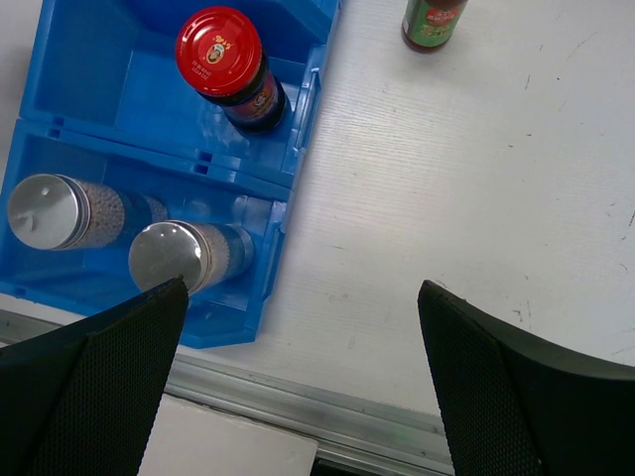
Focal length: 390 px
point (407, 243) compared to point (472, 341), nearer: point (472, 341)
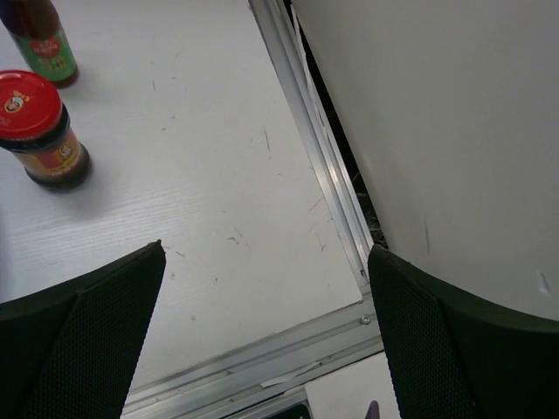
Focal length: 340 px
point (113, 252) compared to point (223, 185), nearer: point (113, 252)
